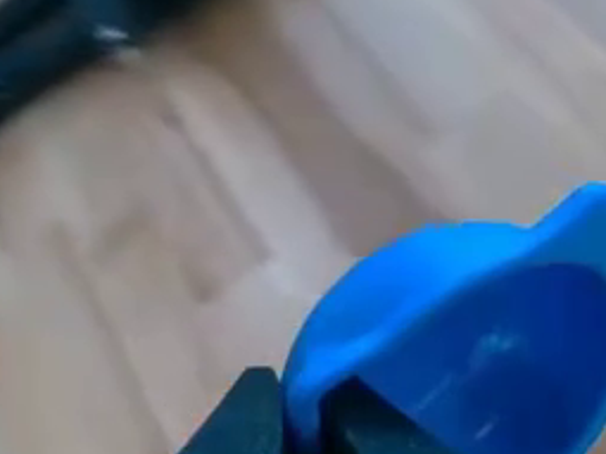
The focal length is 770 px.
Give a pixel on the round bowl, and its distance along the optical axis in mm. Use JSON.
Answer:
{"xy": [490, 352], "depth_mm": 125}

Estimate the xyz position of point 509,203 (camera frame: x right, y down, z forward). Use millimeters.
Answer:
(93, -10, 364)

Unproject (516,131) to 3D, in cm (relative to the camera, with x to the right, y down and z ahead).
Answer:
(9.9, -4.4, 37.7)

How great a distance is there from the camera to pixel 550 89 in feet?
1.251

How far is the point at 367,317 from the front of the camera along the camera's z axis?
0.099m

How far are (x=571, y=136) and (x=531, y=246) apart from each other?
286 mm

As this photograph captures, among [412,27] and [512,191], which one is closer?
[512,191]

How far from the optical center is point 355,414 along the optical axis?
0.087 m

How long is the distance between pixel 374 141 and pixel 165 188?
0.376 ft

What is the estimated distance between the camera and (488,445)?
0.412 feet

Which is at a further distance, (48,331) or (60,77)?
(60,77)

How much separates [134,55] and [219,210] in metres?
0.125

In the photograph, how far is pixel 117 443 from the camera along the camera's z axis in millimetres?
366

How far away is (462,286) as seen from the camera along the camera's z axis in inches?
3.88

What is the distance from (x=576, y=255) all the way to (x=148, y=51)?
39.3cm

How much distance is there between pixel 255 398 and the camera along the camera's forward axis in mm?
91

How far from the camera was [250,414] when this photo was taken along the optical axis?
8.6 cm

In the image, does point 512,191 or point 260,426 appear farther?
point 512,191
